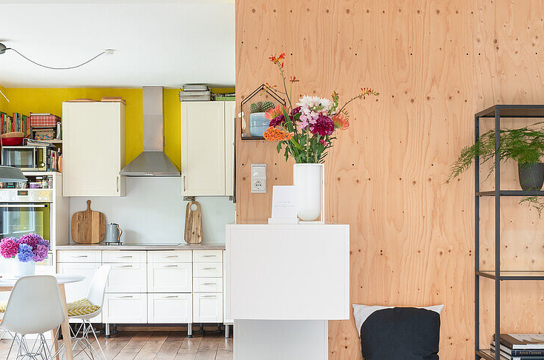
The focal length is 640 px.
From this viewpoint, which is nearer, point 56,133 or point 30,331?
point 30,331

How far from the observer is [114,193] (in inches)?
261

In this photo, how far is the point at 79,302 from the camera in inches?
203

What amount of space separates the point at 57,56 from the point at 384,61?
3225 millimetres

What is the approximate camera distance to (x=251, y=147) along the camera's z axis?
131 inches

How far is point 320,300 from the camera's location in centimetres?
249

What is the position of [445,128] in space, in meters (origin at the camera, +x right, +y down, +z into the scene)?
(0.89, -0.26, 3.40)

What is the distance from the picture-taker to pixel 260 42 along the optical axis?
3378 mm

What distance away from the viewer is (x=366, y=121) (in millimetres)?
3385

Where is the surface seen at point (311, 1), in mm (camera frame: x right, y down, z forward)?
(201, -926, 3410)

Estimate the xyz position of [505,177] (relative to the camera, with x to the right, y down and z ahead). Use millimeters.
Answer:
(1200, -13, 3428)

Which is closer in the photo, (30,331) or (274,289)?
(274,289)

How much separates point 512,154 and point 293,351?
4.62 ft

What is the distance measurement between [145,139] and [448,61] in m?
4.08

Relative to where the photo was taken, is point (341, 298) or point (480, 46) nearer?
point (341, 298)

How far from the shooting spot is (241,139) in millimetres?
3341

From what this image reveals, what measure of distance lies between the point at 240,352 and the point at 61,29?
2.91m

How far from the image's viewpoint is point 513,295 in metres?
3.42

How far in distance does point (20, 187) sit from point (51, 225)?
51 cm

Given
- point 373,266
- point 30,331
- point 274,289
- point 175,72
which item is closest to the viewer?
point 274,289

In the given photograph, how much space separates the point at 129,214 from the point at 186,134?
1128 millimetres

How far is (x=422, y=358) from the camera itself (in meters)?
3.08

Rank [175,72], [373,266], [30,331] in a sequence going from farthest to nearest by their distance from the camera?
[175,72]
[30,331]
[373,266]
